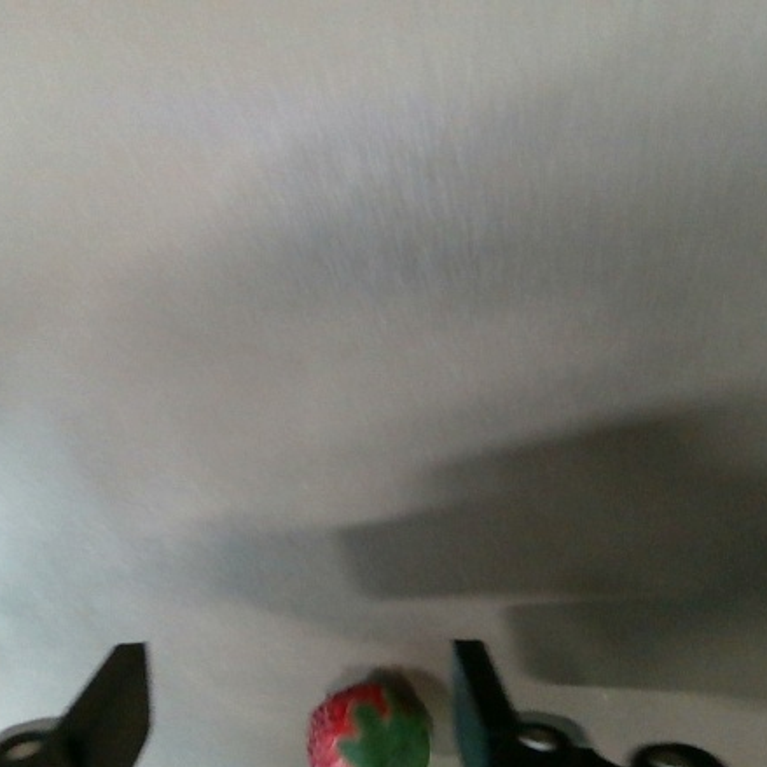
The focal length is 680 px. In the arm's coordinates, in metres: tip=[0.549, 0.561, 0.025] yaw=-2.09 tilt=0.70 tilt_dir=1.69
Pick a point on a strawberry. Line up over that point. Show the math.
Strawberry: pixel (369, 734)
Going straight down, the gripper lands at: (360, 600)
Error right in the image ≈ 0.013 m
Error up in the image ≈ -0.027 m
Image right, in the arm's axes = (cos(yaw), sin(yaw)) = (cos(-2.09), sin(-2.09)) = (-0.496, -0.868)
Image up, in the arm's axes = (-sin(yaw), cos(yaw)) = (0.868, -0.496)
Move = error right × image right + error up × image up = 0.013 × (-0.496, -0.868) + (-0.027) × (0.868, -0.496) = (-0.030, 0.002) m
New position = tip + move = (0.549, 0.561) + (-0.030, 0.002) = (0.519, 0.563) m
Distance to move = √((-0.030)² + 0.002²) = 0.030 m
Lined up before the move (within 0.02 m)? 0.030 ≥ 0.02, so no
